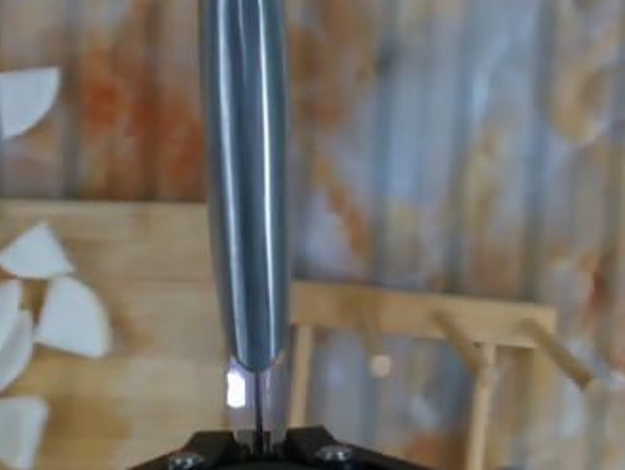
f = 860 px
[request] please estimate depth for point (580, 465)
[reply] 46.8 centimetres.
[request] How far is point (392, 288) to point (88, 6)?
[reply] 21.0 centimetres.
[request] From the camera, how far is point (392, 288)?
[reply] 44.7 centimetres.
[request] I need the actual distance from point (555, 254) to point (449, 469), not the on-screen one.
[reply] 12.6 centimetres.
